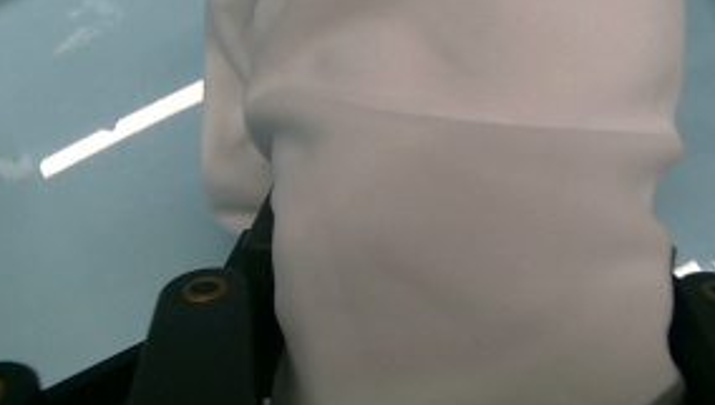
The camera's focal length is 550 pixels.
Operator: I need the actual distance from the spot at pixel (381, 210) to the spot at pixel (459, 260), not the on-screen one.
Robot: 1.1 centimetres
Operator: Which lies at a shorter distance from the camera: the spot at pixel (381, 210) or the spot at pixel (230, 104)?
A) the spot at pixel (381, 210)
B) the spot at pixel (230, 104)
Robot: A
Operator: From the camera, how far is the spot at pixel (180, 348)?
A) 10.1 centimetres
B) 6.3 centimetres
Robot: B
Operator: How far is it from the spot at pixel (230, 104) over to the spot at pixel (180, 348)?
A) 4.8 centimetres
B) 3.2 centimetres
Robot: A
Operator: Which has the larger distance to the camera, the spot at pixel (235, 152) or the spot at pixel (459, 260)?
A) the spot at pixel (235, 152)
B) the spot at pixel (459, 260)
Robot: A
